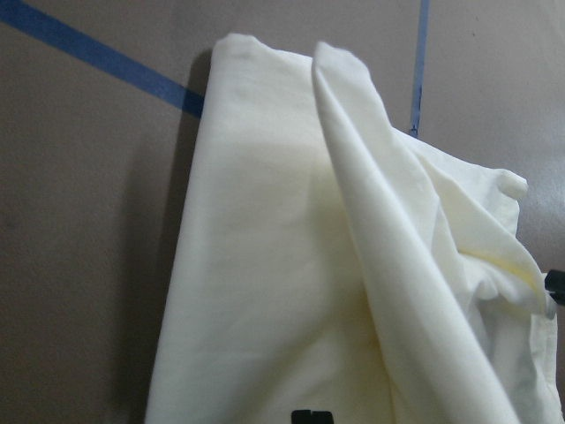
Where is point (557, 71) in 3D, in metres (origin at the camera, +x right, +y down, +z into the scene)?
(0.314, -0.163, 0.466)

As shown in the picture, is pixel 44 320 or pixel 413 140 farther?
pixel 413 140

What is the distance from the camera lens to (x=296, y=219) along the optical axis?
19.3 cm

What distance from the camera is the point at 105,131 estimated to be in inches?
5.84

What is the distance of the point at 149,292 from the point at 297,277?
0.067 m

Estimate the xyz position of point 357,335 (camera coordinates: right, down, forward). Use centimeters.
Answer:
(3.7, 6.0, 20.5)

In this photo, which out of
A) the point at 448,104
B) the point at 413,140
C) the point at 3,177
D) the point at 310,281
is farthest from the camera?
the point at 448,104

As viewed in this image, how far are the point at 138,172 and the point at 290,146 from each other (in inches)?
2.86

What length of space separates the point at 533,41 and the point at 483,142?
0.602 feet

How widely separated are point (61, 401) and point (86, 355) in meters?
0.015

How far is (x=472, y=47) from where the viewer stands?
33.5 cm

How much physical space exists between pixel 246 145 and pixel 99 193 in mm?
65

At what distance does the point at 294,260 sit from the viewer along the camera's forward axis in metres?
0.190

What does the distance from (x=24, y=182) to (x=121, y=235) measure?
1.38 inches

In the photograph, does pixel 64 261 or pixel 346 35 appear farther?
pixel 346 35

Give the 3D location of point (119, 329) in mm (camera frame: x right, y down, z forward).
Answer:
(-58, 41, 147)

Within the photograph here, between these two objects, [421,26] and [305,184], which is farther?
[421,26]

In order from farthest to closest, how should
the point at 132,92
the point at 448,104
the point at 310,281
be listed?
the point at 448,104, the point at 310,281, the point at 132,92

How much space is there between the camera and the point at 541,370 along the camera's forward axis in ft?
1.052

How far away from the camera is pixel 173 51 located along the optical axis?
0.167m

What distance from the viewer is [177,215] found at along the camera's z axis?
6.43 inches

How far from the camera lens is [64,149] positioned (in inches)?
5.49

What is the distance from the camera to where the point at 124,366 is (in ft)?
0.480
